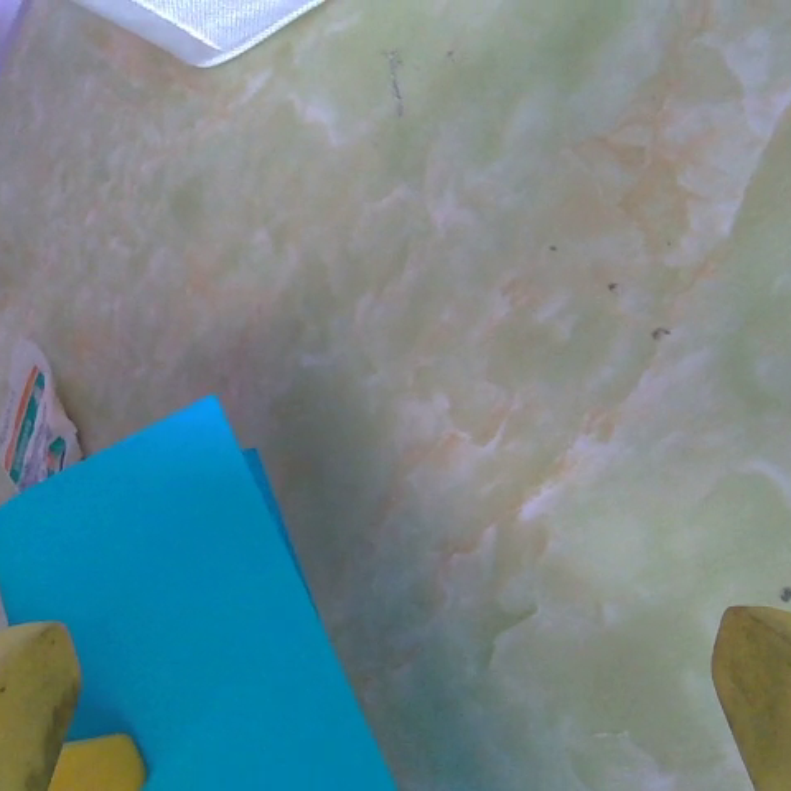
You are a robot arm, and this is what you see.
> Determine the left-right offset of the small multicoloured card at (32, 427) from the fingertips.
Left: 22.5 centimeters.
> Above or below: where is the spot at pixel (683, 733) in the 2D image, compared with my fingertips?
Below.
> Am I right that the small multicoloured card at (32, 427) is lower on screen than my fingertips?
No.
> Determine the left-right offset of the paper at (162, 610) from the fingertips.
Left: 6.6 centimeters.
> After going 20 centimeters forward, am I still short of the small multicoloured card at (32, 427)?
Yes.
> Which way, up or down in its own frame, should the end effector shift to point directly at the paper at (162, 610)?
Down.
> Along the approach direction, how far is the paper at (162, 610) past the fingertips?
7.5 centimeters.
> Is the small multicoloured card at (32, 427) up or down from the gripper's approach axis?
Down.
